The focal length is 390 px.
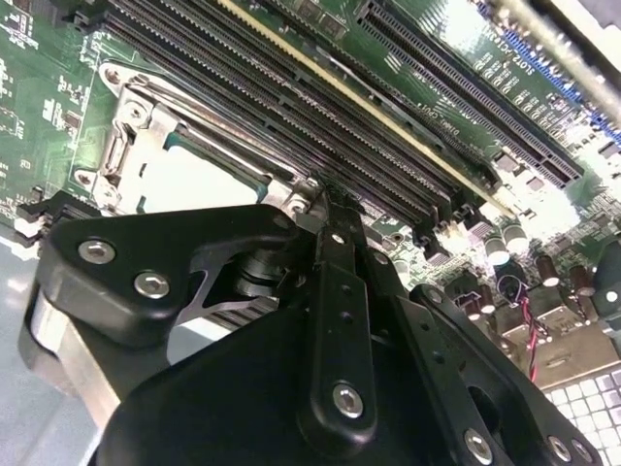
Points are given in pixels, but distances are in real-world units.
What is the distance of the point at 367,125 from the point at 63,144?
0.125 meters

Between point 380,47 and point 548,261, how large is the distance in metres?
0.112

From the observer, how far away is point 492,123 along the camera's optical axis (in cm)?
11.8

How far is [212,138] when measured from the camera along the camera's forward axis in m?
0.142

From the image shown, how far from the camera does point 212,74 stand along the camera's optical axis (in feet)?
0.419

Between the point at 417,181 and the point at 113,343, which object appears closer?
the point at 113,343

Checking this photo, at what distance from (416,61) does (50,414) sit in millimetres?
202

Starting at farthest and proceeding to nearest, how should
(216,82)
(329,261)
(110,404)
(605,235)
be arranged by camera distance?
(605,235) > (216,82) > (329,261) > (110,404)

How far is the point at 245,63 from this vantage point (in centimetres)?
12.3

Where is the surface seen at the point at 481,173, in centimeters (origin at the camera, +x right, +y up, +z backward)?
(6.0, 2.0, -13.3)

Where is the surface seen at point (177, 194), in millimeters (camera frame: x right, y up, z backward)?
(-54, 15, -158)

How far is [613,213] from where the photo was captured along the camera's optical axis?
143 millimetres

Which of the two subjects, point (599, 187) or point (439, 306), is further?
point (599, 187)

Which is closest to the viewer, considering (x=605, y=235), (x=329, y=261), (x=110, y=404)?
(x=110, y=404)

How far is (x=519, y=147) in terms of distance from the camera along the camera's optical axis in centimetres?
12.1

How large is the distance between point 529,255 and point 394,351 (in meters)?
0.106

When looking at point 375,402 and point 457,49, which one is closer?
point 375,402

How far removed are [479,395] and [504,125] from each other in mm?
79

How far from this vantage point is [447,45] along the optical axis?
0.113 metres

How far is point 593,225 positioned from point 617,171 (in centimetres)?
2.5

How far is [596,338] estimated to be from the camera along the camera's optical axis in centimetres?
15.6

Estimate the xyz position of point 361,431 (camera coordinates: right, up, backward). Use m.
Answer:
(0.008, -0.031, -0.059)

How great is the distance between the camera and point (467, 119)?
12.8cm
